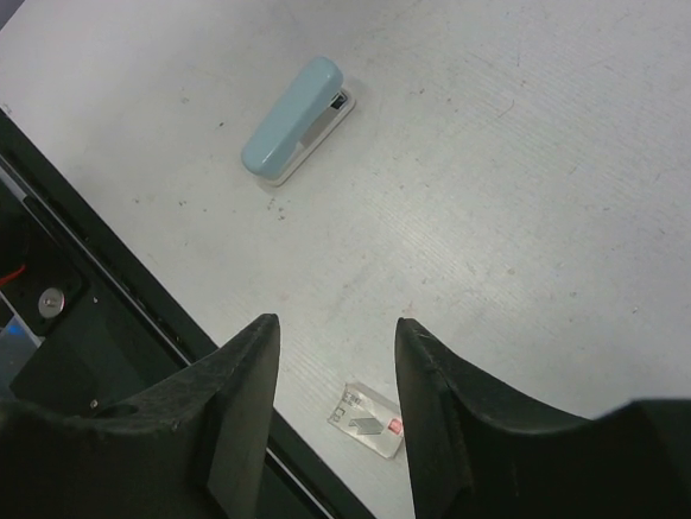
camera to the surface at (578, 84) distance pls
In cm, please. About 34.6 centimetres from the camera.
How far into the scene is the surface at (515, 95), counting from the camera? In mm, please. The depth is 357 millimetres.
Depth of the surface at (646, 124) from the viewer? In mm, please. Around 327 millimetres.
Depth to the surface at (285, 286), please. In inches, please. About 14.8 inches from the camera.
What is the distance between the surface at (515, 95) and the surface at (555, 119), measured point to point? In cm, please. Straight line: 3.5 centimetres.
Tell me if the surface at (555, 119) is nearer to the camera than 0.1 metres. no
